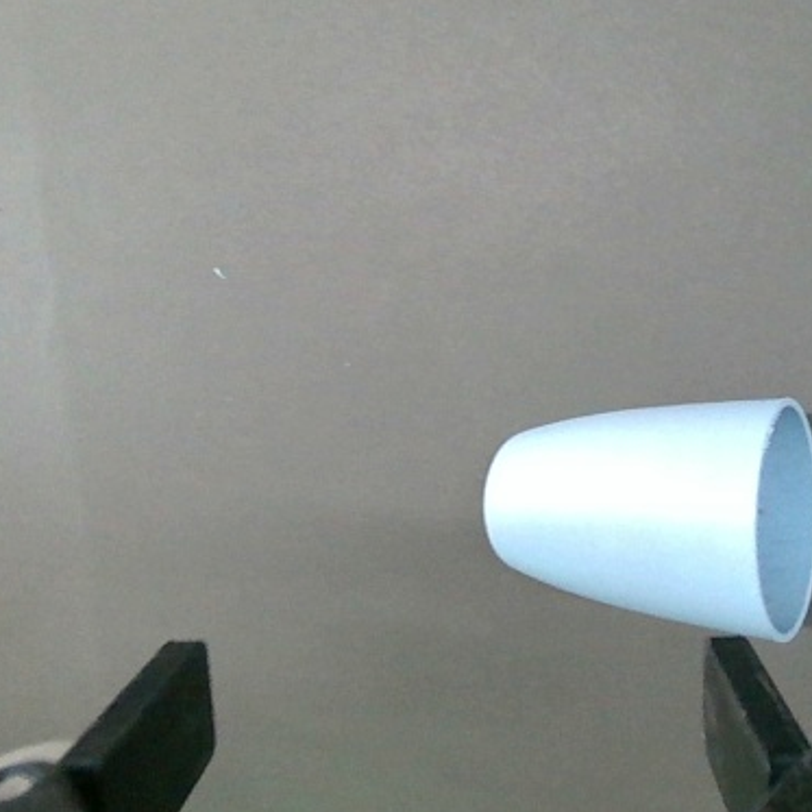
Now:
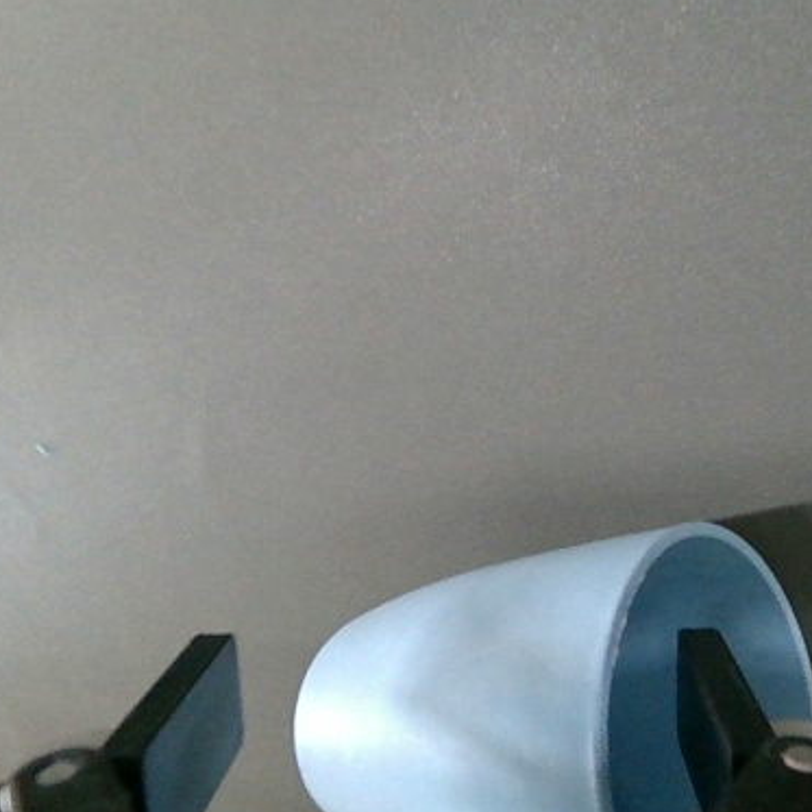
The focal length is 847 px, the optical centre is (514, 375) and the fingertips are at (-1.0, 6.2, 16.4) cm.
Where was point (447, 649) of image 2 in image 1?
[622, 460]
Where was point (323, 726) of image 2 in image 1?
[517, 502]
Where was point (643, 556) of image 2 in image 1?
[773, 414]
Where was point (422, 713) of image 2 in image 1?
[607, 501]
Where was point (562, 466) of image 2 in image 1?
[684, 356]
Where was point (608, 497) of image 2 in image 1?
[709, 376]
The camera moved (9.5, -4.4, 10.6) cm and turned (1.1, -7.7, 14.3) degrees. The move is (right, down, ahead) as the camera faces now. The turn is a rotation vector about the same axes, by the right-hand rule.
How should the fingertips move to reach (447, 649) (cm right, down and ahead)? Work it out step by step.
Match in image 1: (622, 460)
Lens distortion: small
With the camera's turn undone = (622, 460) rotated by (-1.1, 7.7, -14.3) degrees = (760, 434)
Shift in x = 760 - 447 = 313 px
Pixels from centre = 760 - 514 = 246 px
Depth = (focal length * move right - pixels from centre * move ahead) / shift = (847 * 9.5 - 246 * 10.6) / 313 = (8046.5 - 2607.6) / 313 = 5438.9 / 313 = 17.4 cm
Right of the camera = (x - centre x) * depth / focal length = (447 - 514) * 17.4 / 847 = -1.4 cm
Down from the camera = (y - centre y) * depth / focal length = (649 - 375) * 17.4 / 847 = 5.6 cm
From the fingertips = (right, down, depth) - fingertips = (-1.4, 5.6, 17.4) - (-1.0, 6.2, 16.4) = (-0.4, -0.6, 1.0) cm
Between the fingers? maybe
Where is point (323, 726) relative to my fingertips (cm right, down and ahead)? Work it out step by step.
Match in image 1: (517, 502)
Lens distortion: small
With the camera's turn undone = (517, 502) rotated by (-1.1, 7.7, -14.3) degrees = (665, 501)
Shift in x = 665 - 323 = 342 px
Pixels from centre = 665 - 514 = 151 px
Depth = (focal length * move right - pixels from centre * move ahead) / shift = (847 * 9.5 - 151 * 10.6) / 342 = (8046.5 - 1600.6) / 342 = 6445.9 / 342 = 18.8 cm
Right of the camera = (x - centre x) * depth / focal length = (323 - 514) * 18.8 / 847 = -4.2 cm
Down from the camera = (y - centre y) * depth / focal length = (726 - 375) * 18.8 / 847 = 7.8 cm
From the fingertips = (right, down, depth) - fingertips = (-4.2, 7.8, 18.8) - (-1.0, 6.2, 16.4) = (-3.2, 1.6, 2.4) cm
Between the fingers? no
